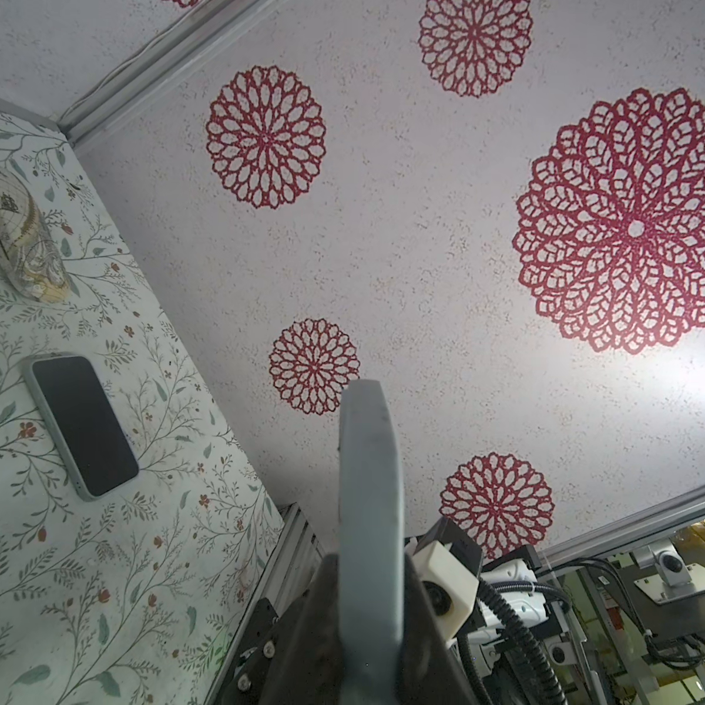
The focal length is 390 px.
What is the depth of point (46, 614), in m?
0.32
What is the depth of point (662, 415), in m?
0.68
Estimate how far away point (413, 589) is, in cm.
7.9
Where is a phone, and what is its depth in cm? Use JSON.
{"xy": [60, 378], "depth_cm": 42.0}
